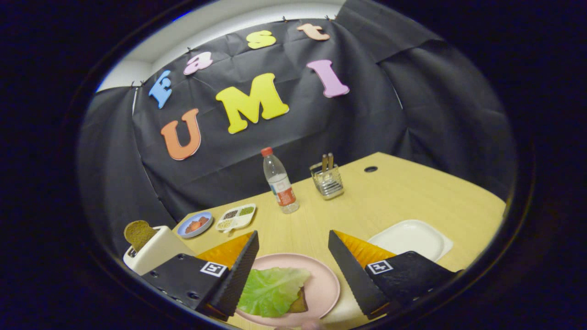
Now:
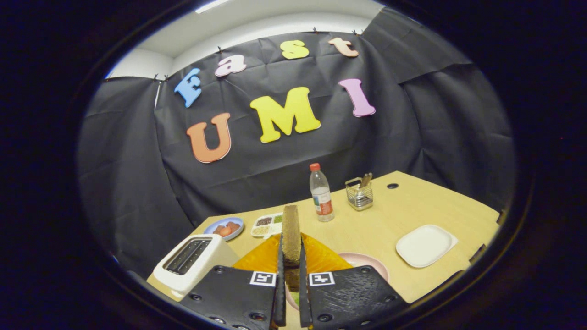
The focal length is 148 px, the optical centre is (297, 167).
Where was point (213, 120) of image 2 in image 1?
[183, 117]
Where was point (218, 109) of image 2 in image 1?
[188, 106]
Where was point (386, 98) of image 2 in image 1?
[362, 78]
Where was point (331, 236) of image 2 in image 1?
[290, 230]
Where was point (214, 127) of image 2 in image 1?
[185, 123]
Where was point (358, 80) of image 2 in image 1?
[328, 61]
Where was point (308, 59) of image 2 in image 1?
[275, 46]
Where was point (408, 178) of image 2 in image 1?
[391, 160]
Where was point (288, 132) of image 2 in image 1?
[255, 119]
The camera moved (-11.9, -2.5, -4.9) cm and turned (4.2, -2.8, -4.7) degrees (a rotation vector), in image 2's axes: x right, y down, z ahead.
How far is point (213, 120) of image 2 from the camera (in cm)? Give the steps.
Same point in image 1: (183, 117)
Lens distortion: too large to triangulate
Depth ≈ 76.7 cm
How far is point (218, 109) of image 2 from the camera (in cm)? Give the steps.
Same point in image 1: (188, 106)
Lens distortion: too large to triangulate
Depth ≈ 76.4 cm
